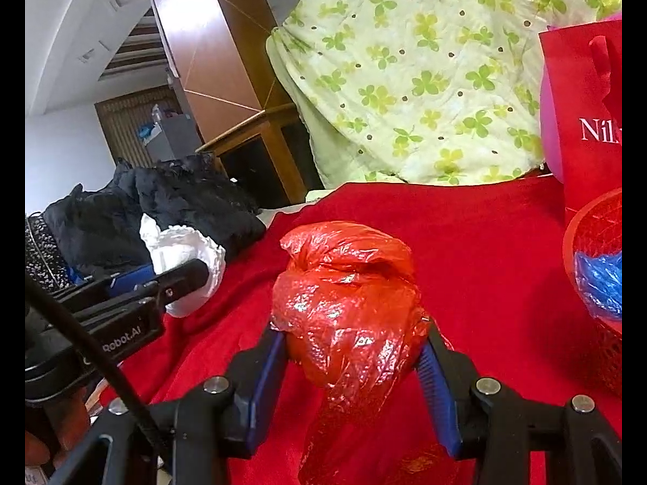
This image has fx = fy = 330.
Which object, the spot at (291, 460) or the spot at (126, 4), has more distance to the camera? the spot at (126, 4)
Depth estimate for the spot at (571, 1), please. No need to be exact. 43 cm
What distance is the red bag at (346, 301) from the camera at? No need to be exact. 10 cm
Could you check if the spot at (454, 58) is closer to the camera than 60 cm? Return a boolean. false
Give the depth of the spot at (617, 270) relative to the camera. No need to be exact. 17 cm
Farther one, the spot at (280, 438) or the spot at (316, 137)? the spot at (316, 137)
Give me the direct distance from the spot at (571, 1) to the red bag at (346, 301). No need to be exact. 84 cm
